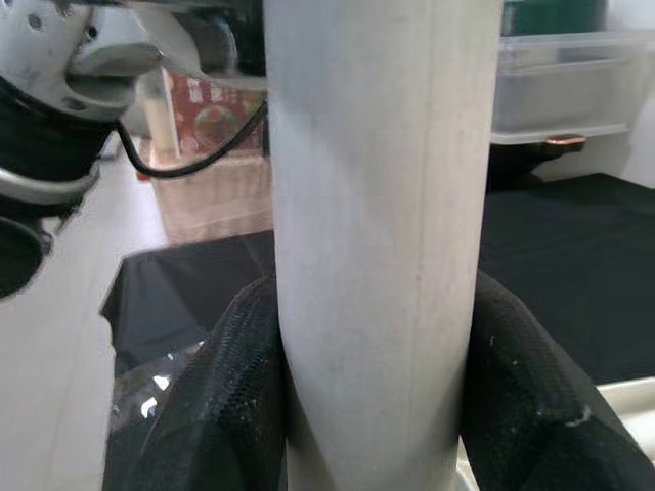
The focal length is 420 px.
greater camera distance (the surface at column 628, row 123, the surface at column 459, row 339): The surface at column 628, row 123.
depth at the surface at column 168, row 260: 0.498 m.
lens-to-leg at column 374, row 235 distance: 0.057 m.
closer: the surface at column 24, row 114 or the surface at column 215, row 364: The surface at column 215, row 364.
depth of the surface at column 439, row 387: 0.067 m.
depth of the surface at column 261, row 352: 0.064 m.
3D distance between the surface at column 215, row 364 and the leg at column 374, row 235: 0.030 m.
